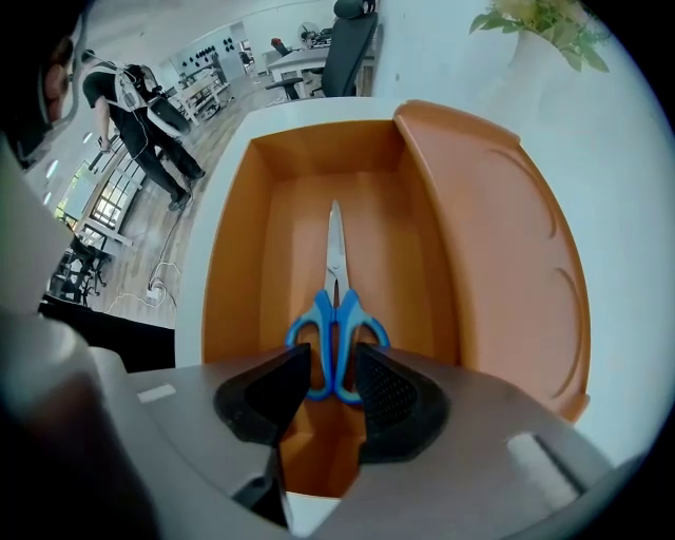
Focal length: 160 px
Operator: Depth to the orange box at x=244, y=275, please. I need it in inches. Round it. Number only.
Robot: 4
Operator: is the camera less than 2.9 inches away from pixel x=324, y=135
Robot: No
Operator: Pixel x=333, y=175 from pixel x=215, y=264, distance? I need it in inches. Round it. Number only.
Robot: 5
